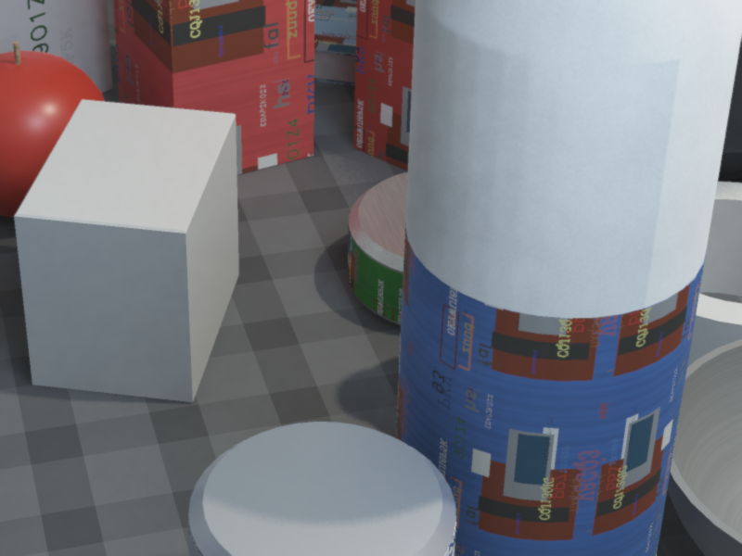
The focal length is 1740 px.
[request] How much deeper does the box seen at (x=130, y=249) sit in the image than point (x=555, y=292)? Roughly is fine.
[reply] roughly 18 cm
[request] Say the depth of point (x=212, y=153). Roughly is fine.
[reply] roughly 68 cm
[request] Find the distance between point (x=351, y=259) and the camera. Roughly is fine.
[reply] roughly 74 cm
